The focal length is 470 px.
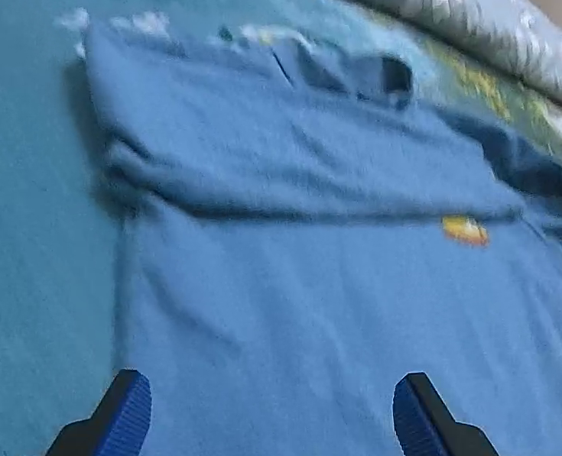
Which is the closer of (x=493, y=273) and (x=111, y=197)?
(x=111, y=197)

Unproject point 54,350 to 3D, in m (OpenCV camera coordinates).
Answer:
(-0.082, 0.044, 0.152)

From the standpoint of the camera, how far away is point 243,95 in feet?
0.938

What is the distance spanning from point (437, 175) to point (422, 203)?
44 mm

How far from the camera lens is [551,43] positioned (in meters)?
0.671

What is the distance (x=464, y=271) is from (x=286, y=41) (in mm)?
208

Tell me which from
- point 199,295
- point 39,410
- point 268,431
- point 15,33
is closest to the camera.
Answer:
point 39,410

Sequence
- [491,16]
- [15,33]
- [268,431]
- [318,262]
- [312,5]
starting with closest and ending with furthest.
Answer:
[268,431] < [318,262] < [15,33] < [312,5] < [491,16]

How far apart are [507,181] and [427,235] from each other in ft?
0.465

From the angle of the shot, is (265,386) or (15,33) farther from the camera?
(15,33)

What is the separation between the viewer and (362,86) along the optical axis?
344 mm

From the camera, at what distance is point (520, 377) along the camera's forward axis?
23.3 centimetres

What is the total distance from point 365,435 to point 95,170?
0.558ft

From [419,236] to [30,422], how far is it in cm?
22.6

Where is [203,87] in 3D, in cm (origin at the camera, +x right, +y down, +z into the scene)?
(-4.6, -8.6, 27.4)

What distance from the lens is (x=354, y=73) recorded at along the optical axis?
35.5 centimetres

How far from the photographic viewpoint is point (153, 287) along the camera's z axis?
7.04 inches

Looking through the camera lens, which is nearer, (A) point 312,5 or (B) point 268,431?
(B) point 268,431

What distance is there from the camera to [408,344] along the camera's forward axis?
21.4cm

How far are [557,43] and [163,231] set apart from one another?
0.817m

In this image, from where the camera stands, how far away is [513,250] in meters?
0.308

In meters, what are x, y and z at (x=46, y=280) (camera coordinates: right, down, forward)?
(-0.092, 0.020, 0.167)

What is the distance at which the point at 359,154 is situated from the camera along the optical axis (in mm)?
292
